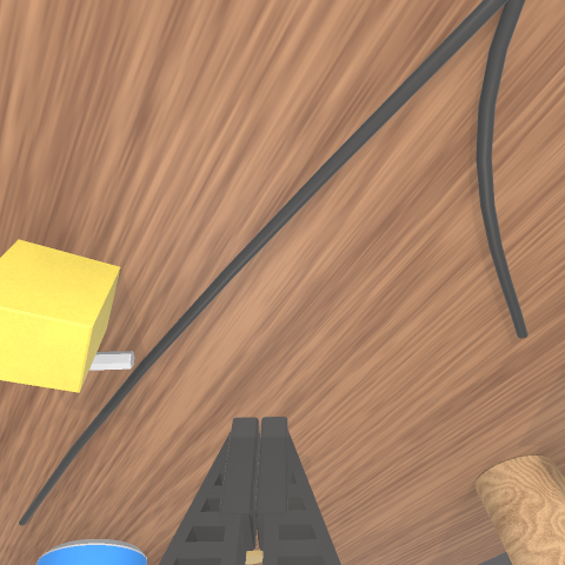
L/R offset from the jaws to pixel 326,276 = right by 0.9 inches
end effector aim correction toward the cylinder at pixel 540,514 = right by 6.3 inches and down by 5.2 inches
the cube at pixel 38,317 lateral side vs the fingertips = left
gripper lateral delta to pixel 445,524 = right by 5.6 inches
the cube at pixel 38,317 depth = 3.9 inches
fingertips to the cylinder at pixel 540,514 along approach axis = 1.6 inches
